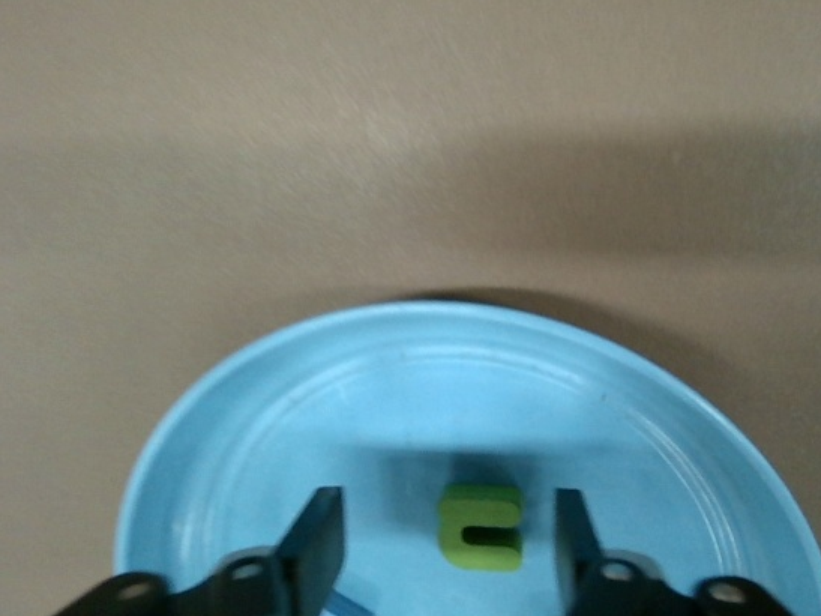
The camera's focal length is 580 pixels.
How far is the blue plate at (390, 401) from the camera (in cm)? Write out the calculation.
Physical size ≈ 17.0 cm
Opposite edges: (129, 486), (784, 486)
Size in pixels = 784 − 129 = 655 px
Distance = focal length × physical size / size in pixels = 580 × 17.0 / 655 = 15.1 cm
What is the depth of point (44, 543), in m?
0.205
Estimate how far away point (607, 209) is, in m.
0.150
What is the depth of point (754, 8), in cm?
13.5
